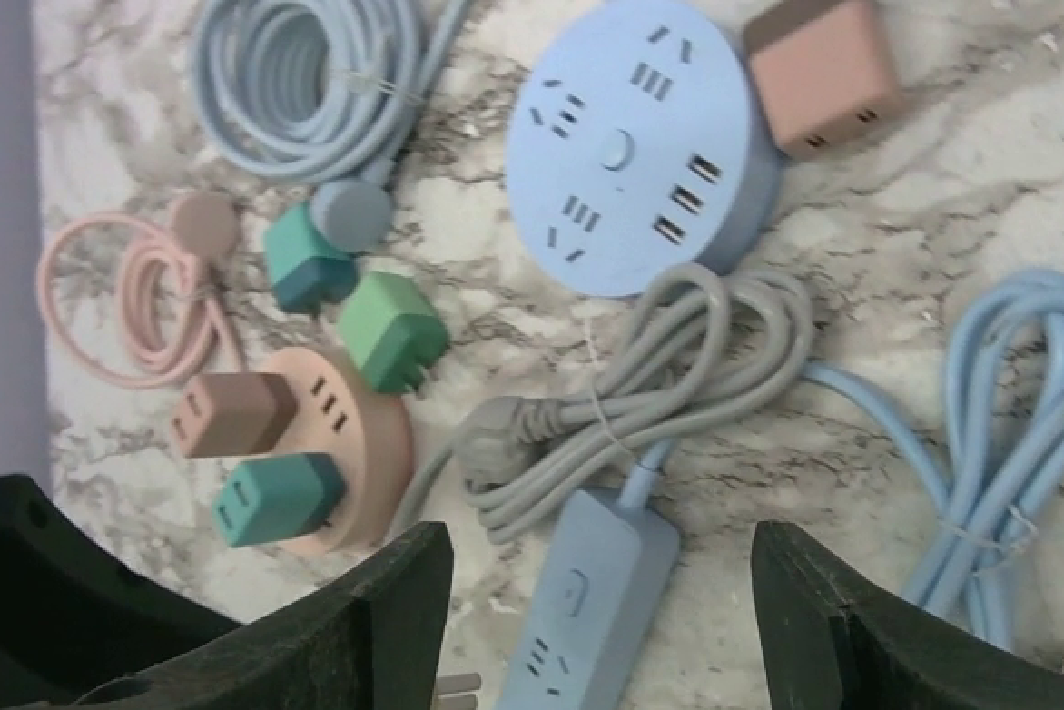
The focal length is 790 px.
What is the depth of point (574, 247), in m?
0.301
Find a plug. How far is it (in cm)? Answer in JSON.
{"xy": [817, 46], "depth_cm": 24.8}
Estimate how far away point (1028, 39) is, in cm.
24.0
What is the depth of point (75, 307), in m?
0.586
